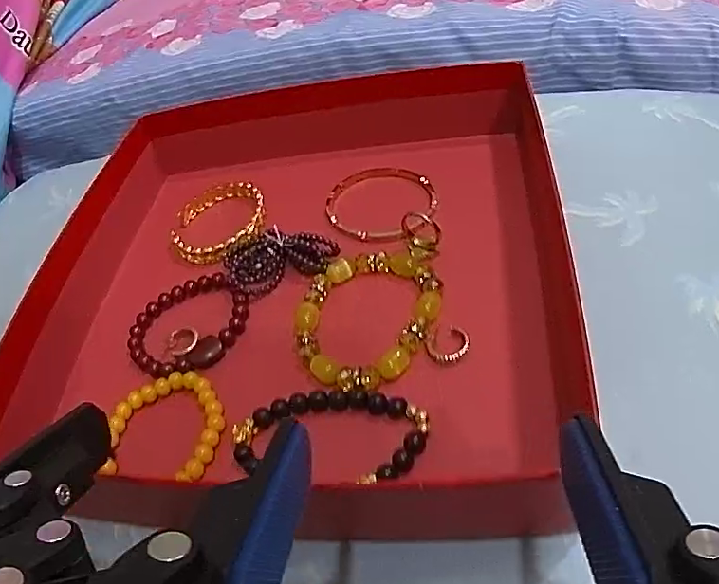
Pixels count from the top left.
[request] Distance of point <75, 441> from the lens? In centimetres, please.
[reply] 13.8 centimetres.
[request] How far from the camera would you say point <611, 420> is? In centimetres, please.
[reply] 19.9 centimetres.
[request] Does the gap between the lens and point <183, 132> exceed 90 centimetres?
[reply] No.
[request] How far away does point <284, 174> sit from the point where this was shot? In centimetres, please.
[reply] 34.9 centimetres.
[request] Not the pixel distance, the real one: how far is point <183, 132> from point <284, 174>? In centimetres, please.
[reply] 7.5 centimetres.
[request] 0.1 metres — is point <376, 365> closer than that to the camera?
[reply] No.
